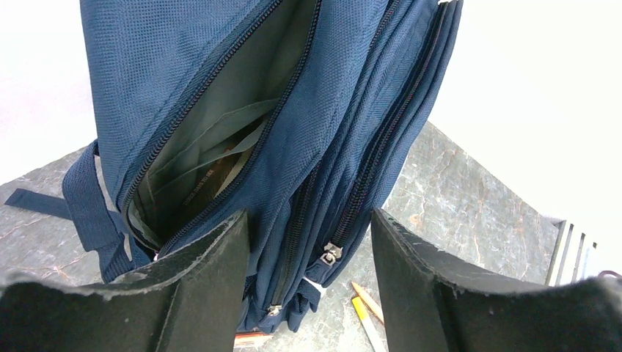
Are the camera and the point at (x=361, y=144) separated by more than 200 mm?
No
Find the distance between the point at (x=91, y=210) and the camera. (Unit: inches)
Approx. 8 in
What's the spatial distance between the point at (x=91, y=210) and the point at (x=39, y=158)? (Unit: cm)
Approx. 32 cm
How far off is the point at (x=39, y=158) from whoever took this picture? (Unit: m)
Approx. 0.42 m
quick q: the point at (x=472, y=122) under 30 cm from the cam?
No
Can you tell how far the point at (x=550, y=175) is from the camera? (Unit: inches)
Approx. 26 in
